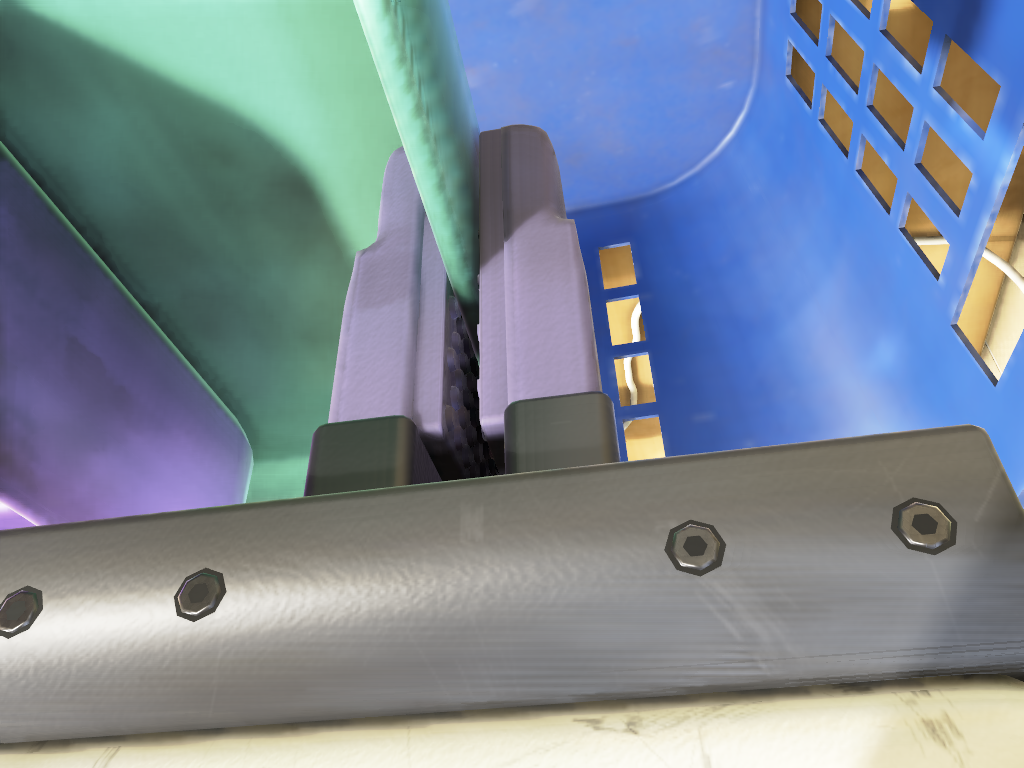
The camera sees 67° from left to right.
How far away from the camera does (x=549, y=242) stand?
0.096 meters

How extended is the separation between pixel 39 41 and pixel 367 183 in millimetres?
49

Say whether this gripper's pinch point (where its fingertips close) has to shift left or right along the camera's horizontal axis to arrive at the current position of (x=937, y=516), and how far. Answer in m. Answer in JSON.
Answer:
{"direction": "right", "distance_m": 0.037}

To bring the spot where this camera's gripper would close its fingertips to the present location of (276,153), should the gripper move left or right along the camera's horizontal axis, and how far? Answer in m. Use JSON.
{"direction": "left", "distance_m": 0.034}

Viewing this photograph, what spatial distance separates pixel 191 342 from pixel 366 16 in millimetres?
111

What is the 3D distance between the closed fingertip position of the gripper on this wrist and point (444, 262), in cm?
3.8

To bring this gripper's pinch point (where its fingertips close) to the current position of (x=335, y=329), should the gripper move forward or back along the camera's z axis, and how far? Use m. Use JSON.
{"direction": "forward", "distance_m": 0.030}

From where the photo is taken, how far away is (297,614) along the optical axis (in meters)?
0.065

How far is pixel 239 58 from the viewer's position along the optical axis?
110 mm

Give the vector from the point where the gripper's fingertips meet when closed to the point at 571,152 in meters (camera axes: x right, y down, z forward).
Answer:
(0.041, -0.118, 0.351)

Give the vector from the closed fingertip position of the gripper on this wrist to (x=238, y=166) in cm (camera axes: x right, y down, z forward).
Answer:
(-4.1, -0.9, -0.3)

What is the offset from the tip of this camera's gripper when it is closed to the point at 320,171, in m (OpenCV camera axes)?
(-0.028, -0.009, -0.002)

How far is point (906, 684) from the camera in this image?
2.22 inches

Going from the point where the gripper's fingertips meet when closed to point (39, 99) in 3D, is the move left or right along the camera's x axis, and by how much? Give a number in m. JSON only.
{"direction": "left", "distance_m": 0.067}

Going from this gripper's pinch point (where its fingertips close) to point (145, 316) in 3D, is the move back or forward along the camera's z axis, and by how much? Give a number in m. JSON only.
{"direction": "forward", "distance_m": 0.019}

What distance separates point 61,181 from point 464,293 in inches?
3.08

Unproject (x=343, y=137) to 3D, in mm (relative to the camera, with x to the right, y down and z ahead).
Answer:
(-27, -39, 121)

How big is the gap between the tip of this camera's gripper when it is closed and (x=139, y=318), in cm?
6.9

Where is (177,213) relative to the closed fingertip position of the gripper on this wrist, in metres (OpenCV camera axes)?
(-0.054, -0.003, 0.004)

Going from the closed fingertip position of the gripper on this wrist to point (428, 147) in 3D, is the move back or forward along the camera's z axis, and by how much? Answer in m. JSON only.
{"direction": "back", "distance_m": 0.049}
